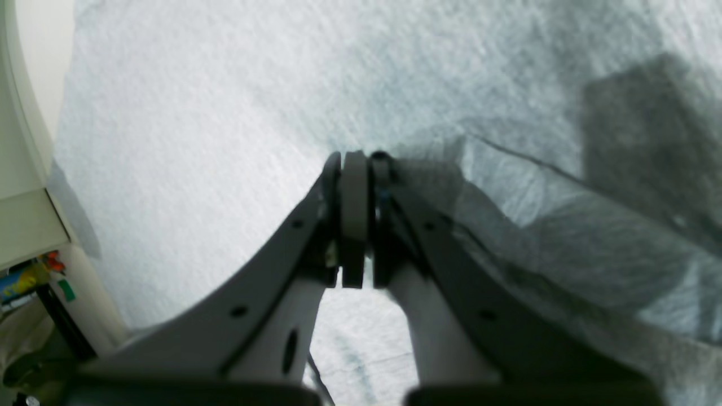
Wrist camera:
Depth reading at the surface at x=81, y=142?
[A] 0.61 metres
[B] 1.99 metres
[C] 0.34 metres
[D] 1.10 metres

C

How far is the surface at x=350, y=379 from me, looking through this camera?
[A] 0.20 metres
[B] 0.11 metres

A

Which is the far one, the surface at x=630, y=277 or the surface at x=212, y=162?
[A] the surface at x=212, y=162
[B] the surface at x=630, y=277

A

